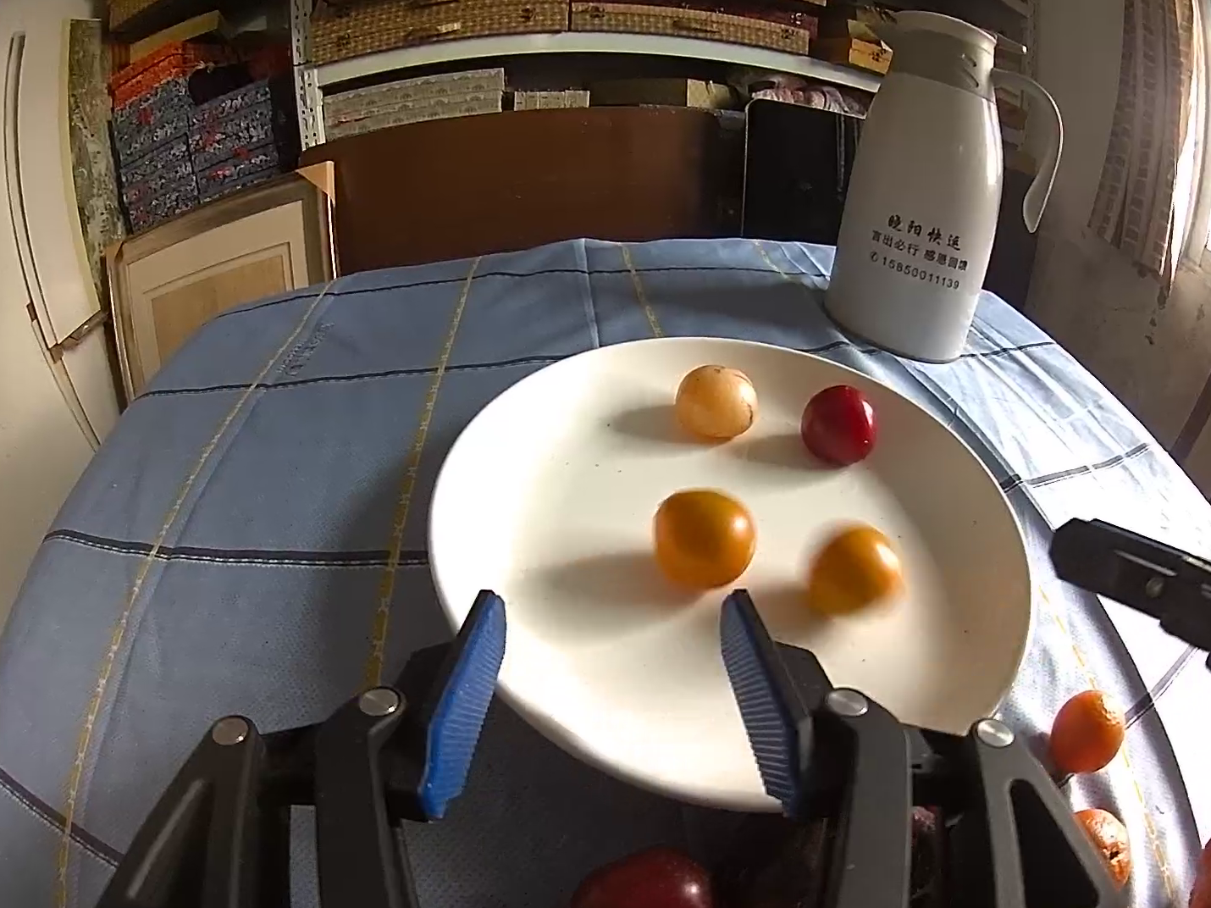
Query: With the gripper at the image centre, which of its sides is more likely to bump the dark red fruit at (837,423), right or left?
Result: right
Query: After a vertical flip of this frame, where would the white thermos jug at (925,197) appear: right or left?
Result: right
Query: Were the pale yellow fruit at (715,402) and the white thermos jug at (925,197) swapped, would the camera then see the white thermos jug at (925,197) to the left or right of the pale yellow fruit at (715,402)?
Result: left
Query: To crop the pale yellow fruit at (715,402) out of the photo while keeping the white thermos jug at (925,197), which edge should you trim from: bottom or top?
Result: bottom
Query: Which way should the camera turn, left or right, for the dark red fruit at (837,423) to leave the frame before whatever is at the centre of the current view does?
Result: left
